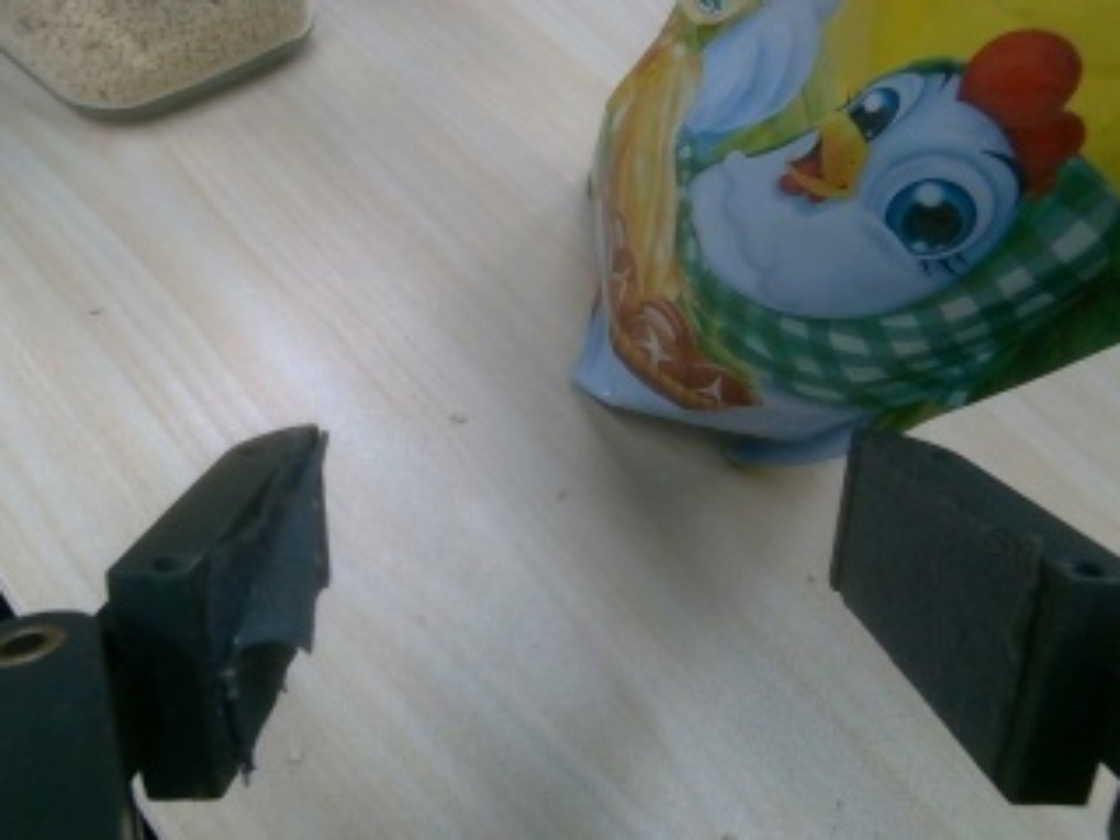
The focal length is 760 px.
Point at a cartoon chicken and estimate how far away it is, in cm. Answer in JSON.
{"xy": [848, 246], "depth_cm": 9.9}
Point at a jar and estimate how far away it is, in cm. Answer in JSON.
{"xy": [127, 57], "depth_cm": 16.9}
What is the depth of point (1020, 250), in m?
0.09
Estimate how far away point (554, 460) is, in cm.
15.7
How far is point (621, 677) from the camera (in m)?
0.14
